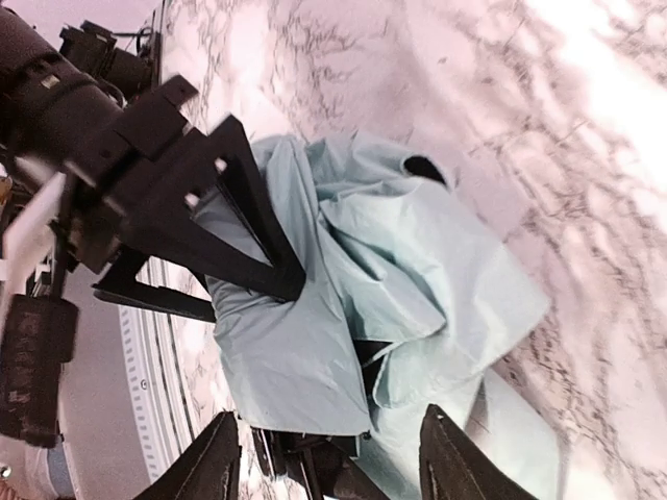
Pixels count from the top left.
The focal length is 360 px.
Behind the spot at pixel (53,432), at a greater camera distance, sits the spot at pixel (344,439), by 6.2cm.
The estimated distance from the spot at pixel (147,190) to the spot at pixel (542,202) is 16.2cm.
Of the two, the spot at pixel (147,190) and the spot at pixel (542,202), the farther is the spot at pixel (542,202).
Measured point to point, the spot at pixel (29,165) and the crumpled canopy at (344,292) are 14.0cm apart.
